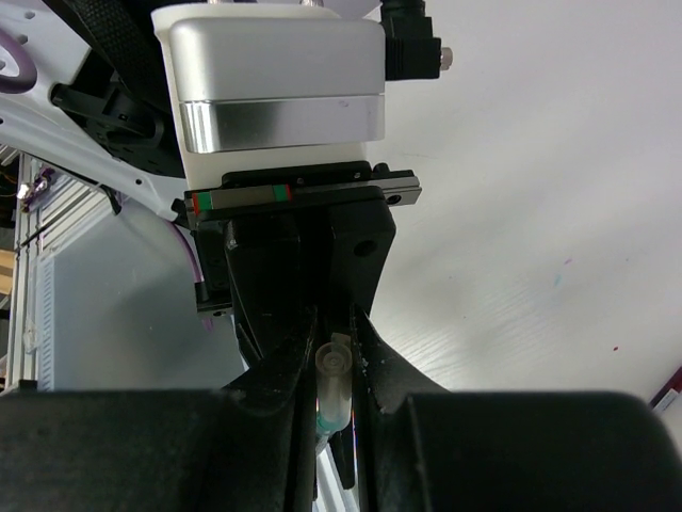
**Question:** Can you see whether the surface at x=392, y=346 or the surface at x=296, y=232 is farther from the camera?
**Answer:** surface at x=392, y=346

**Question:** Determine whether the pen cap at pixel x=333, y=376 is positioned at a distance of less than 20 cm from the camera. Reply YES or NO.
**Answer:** YES

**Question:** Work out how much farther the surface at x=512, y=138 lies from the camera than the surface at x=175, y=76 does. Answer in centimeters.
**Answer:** 32

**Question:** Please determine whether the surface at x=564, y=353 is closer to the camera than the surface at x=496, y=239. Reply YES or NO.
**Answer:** YES

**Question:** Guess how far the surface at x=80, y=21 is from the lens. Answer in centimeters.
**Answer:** 16

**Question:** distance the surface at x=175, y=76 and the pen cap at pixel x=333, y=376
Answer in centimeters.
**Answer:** 10

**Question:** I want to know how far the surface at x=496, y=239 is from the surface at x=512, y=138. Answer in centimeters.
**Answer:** 11

